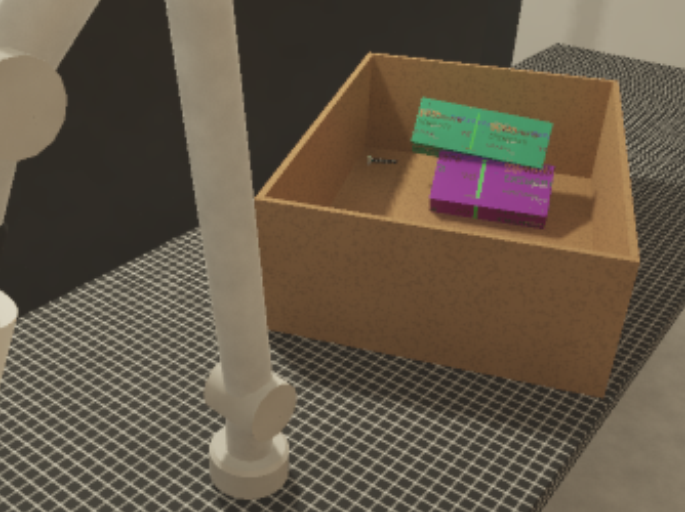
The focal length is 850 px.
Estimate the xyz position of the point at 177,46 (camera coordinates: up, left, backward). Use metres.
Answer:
(0.138, 0.108, -0.550)

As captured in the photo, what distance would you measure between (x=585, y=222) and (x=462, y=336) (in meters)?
0.45

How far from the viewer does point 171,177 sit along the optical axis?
1.45m

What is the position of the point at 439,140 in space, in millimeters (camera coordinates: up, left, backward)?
(175, -146, -1297)

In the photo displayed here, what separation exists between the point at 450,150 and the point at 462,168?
34mm

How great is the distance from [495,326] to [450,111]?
1.540 feet

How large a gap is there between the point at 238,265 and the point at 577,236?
2.443ft

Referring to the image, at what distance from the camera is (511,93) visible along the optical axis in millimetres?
1411

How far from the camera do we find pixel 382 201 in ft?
4.35

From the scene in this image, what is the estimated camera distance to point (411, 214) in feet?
4.25

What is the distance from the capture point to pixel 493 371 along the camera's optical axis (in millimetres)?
964

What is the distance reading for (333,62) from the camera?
5.718 feet

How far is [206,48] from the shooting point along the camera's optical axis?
1.784 ft

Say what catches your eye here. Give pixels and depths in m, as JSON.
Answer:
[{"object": "box", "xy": [491, 189], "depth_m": 1.271}]

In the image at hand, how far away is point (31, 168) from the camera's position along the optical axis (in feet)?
3.90
